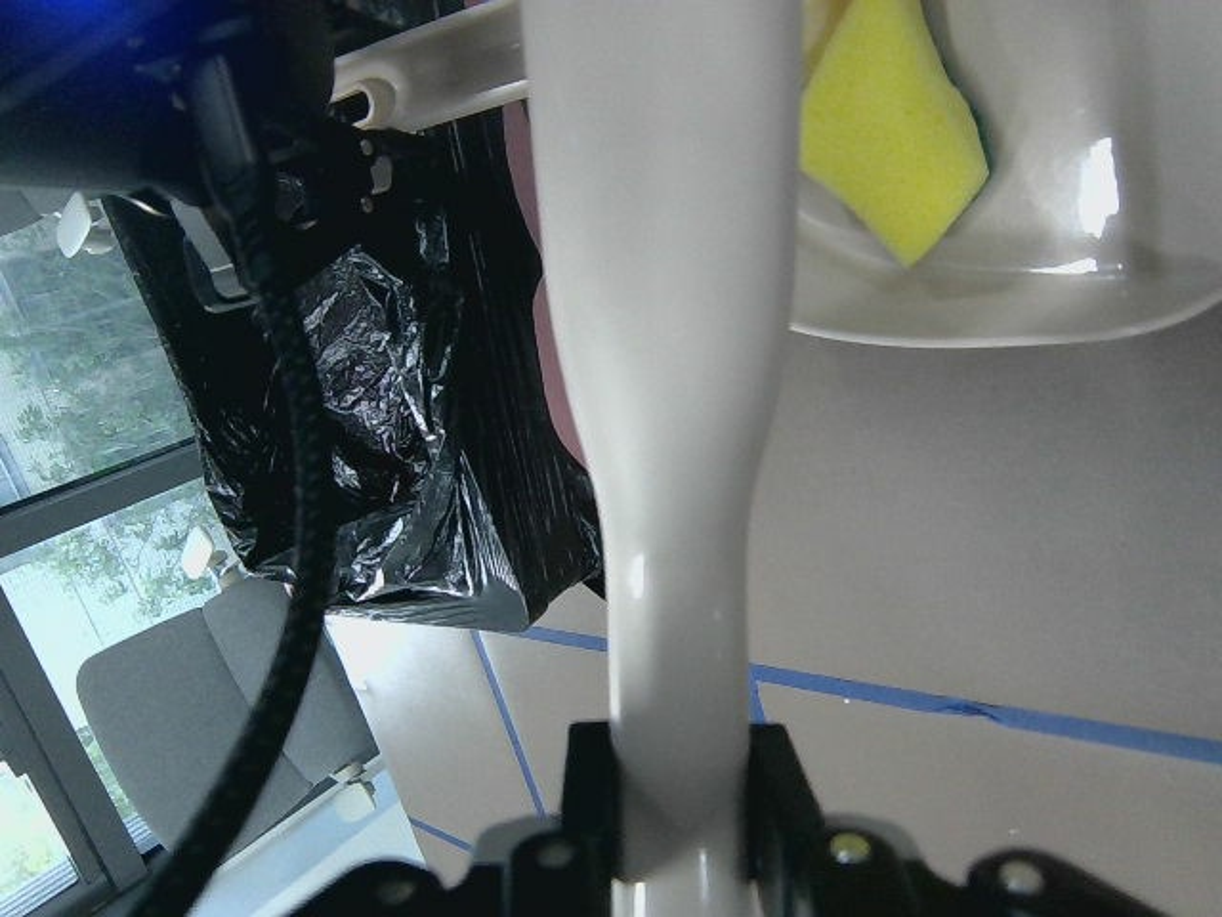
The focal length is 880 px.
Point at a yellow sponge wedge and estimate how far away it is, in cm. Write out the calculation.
Position in the image: (888, 128)
Opposite edges: (824, 50), (977, 194)
Size in the image = sqrt((977 - 824)^2 + (194 - 50)^2) = 210 px
Real size ≈ 6.4 cm
Distance from the camera = focal length * real size / size in the image = 880 * 6.4 / 210 = 26.8 cm
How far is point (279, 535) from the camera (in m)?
0.50
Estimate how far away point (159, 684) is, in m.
1.52
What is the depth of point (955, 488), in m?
0.32
